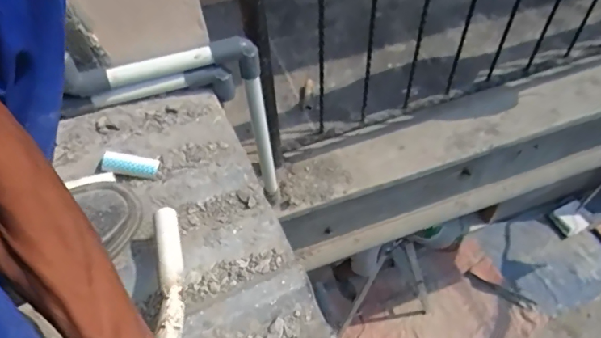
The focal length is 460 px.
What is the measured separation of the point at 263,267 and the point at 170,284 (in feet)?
0.389

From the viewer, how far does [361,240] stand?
128.7 centimetres

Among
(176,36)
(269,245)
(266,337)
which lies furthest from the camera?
(176,36)

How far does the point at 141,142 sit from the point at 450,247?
2.074 metres

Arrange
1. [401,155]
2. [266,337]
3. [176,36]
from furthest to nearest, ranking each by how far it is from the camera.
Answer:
[401,155] > [176,36] > [266,337]

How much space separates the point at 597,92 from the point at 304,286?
3.155 ft

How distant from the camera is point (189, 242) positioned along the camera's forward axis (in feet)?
1.738

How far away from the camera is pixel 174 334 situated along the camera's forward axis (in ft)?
1.381

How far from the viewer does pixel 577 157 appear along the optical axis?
132.5cm

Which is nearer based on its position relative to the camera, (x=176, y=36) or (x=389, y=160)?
(x=176, y=36)

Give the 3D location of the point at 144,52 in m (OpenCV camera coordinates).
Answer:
(-0.208, -0.155, 0.611)

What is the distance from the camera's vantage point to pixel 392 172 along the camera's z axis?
1.032 m

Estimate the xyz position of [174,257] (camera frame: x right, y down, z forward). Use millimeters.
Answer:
(-127, 89, 465)

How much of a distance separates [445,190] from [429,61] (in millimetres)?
358

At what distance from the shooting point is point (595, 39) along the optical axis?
4.133 ft

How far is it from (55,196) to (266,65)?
52.8 centimetres

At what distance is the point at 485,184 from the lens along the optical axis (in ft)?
4.414

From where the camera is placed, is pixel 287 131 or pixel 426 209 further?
pixel 426 209

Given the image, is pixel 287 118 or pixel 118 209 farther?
pixel 287 118

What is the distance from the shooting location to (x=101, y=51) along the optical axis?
2.014 ft

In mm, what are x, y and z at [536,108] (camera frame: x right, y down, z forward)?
(559, -142, 1088)

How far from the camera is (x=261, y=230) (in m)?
0.551

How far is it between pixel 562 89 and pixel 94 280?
1128 mm
